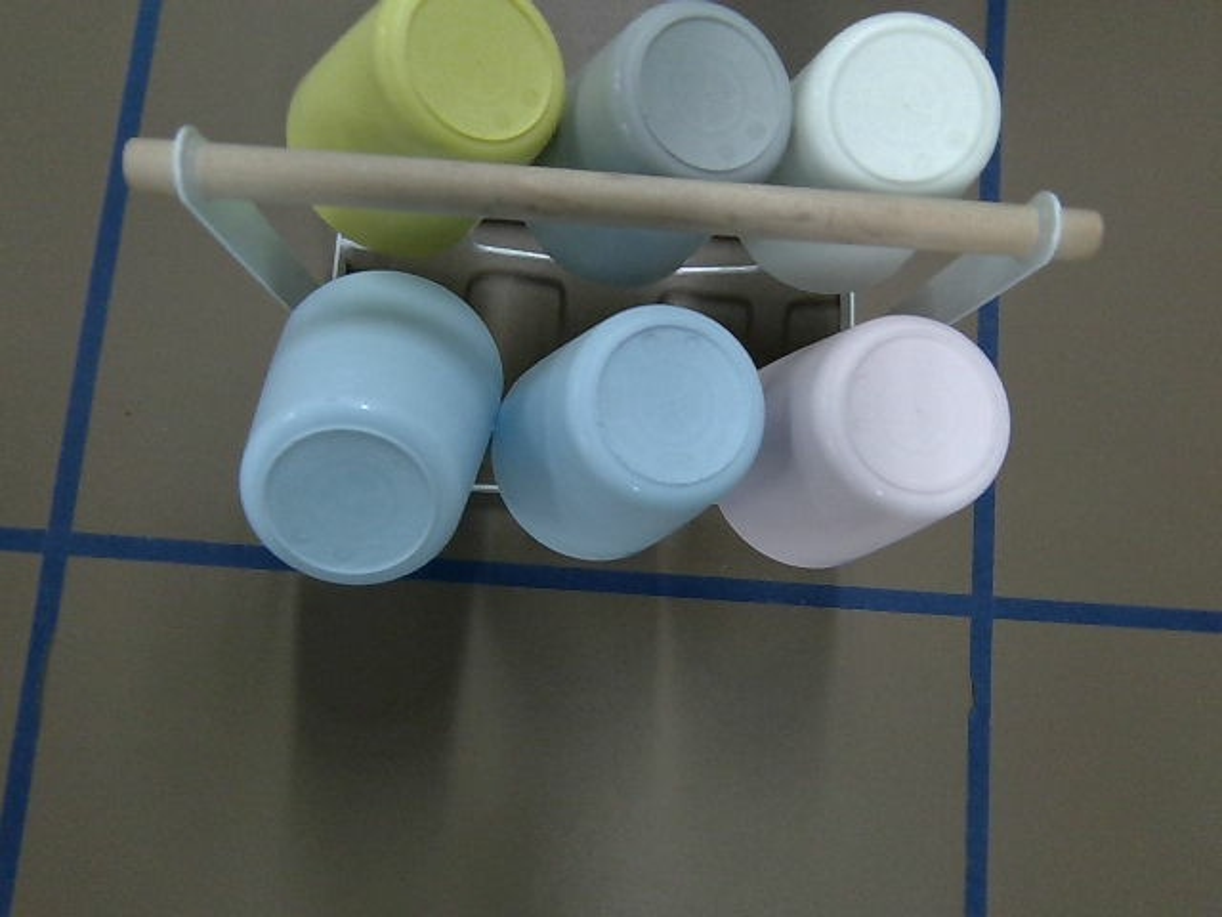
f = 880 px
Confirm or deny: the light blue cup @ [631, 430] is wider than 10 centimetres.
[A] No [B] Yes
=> [A] No
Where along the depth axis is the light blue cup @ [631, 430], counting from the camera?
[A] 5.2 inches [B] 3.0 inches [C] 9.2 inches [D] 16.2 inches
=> [C] 9.2 inches
